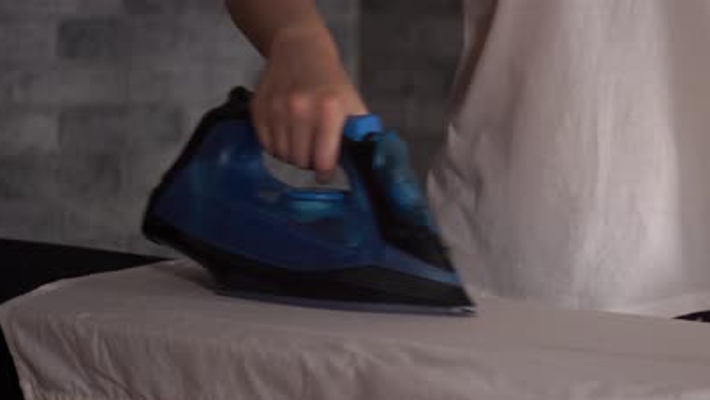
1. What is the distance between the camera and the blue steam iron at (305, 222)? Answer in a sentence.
The distance between the lens and the blue steam iron at (305, 222) is 65.5 in.
